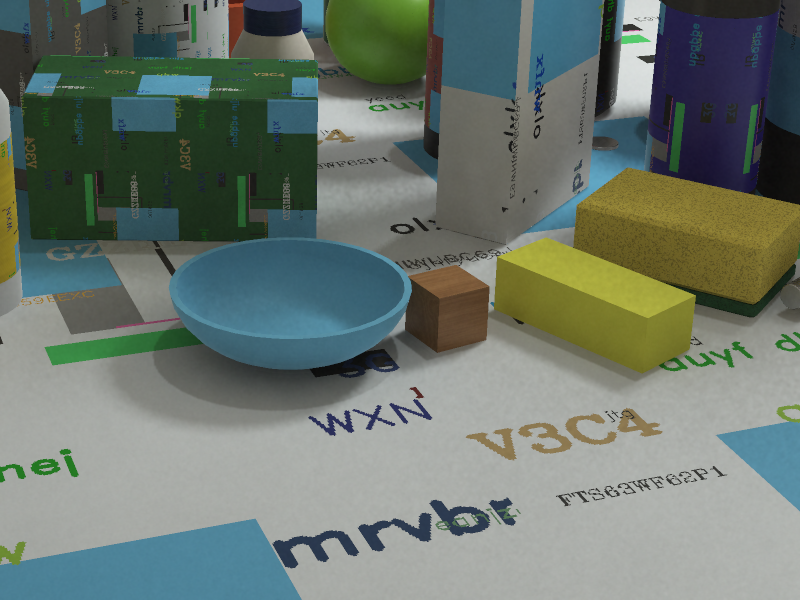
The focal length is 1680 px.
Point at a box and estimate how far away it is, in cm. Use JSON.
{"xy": [171, 148], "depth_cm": 77.9}
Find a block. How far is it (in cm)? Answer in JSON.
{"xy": [447, 308], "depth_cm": 69.5}
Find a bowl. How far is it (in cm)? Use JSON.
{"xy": [290, 300], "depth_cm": 73.0}
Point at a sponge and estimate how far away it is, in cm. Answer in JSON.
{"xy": [693, 237], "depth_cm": 74.1}
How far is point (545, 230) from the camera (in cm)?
82.5
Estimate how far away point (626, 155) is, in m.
0.926
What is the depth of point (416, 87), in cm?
102.3
